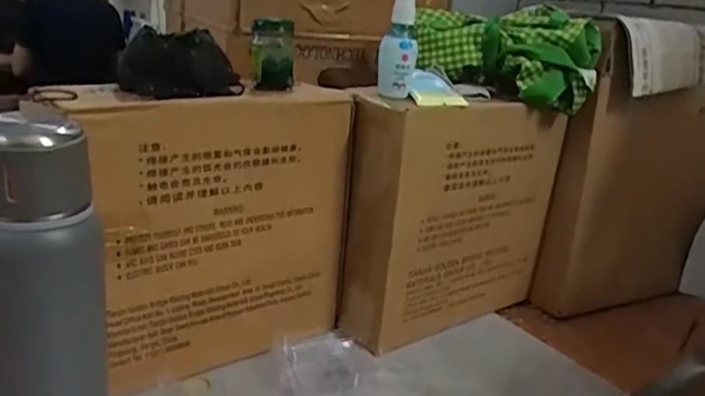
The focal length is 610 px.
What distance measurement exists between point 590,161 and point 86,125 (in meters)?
0.57

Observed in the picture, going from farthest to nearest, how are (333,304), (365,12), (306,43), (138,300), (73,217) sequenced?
(365,12) > (306,43) > (333,304) > (138,300) > (73,217)

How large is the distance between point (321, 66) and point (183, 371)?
42.6 cm

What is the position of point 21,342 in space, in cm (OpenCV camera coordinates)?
(-21.5, 9.3, 39.2)

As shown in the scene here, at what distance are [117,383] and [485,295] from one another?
441mm

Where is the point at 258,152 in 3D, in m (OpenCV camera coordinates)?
(-0.088, -0.043, 0.571)

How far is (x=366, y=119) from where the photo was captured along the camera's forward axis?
0.63 meters

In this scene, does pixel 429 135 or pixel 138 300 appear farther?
pixel 429 135

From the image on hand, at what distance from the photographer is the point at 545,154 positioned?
756mm

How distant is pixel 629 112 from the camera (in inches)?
29.36

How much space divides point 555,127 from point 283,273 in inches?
15.15

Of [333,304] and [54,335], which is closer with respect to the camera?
[54,335]

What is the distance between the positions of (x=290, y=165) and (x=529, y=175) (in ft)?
1.01

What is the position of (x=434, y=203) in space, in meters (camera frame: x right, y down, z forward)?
(0.088, 0.006, 0.650)

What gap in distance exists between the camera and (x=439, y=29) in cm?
73.8

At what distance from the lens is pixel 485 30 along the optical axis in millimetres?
712

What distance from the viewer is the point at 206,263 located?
576 millimetres

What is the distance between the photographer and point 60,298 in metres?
0.39

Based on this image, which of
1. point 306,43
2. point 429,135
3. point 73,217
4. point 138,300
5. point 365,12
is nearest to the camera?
point 73,217

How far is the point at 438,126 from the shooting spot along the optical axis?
61.5 cm

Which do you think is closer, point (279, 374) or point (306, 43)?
point (279, 374)

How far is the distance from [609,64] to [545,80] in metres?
0.09

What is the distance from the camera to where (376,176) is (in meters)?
0.63
